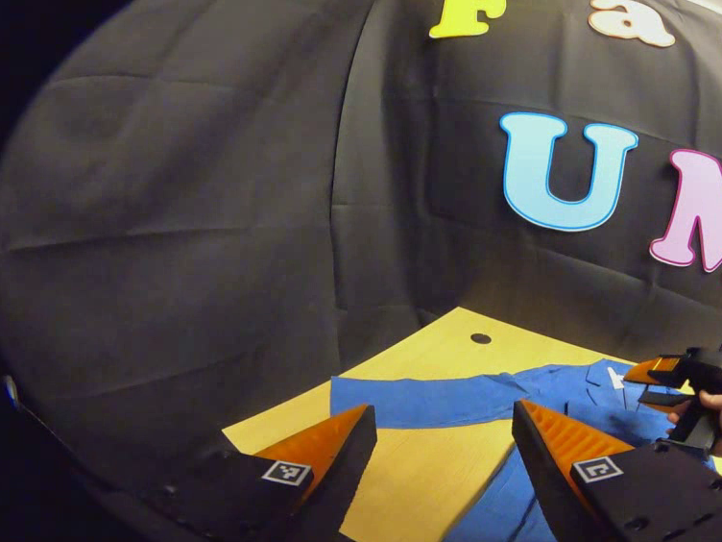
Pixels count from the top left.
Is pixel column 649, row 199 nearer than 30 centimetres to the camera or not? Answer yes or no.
No.
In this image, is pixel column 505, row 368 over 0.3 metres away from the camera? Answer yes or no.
Yes.
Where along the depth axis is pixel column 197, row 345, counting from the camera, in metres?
About 0.661 metres.
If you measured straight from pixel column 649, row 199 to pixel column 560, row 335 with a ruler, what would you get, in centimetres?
About 45.7 centimetres.
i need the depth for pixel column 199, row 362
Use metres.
About 0.668 metres.
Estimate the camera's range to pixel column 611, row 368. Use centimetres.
About 47.5 centimetres.
